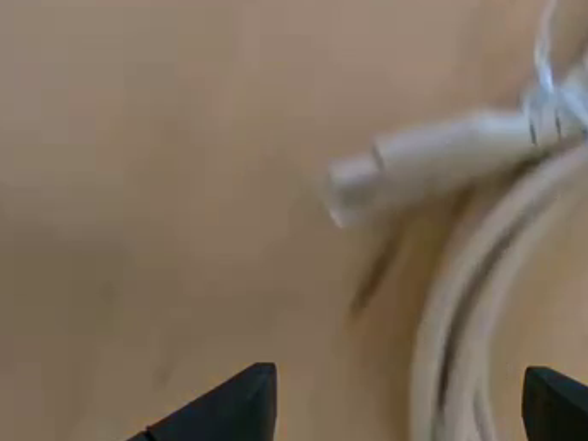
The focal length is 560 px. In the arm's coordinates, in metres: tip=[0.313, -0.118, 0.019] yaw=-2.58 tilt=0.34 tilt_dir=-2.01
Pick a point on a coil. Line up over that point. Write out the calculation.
Coil: pixel (453, 373)
Spot straight below the gripper: (356, 352)
Offset right in the image ≈ 0.019 m
Offset up in the image ≈ -0.003 m
Image right, in the arm's axes = (cos(yaw), sin(yaw)) = (cos(-2.58), sin(-2.58)) = (-0.846, -0.533)
Image up, in the arm's axes = (-sin(yaw), cos(yaw)) = (0.533, -0.846)
Move = offset right * image right + offset up * image up = 0.019 * (-0.846, -0.533) + (-0.003) * (0.533, -0.846) = (-0.018, -0.008) m
New position = tip + move = (0.313, -0.118) + (-0.018, -0.008) = (0.295, -0.126) m
Distance to move = sqrt((-0.018)^2 + (-0.008)^2) = 0.01970 m
Already lined up (within 0.02 m)? 0.01970 < 0.02, so yes
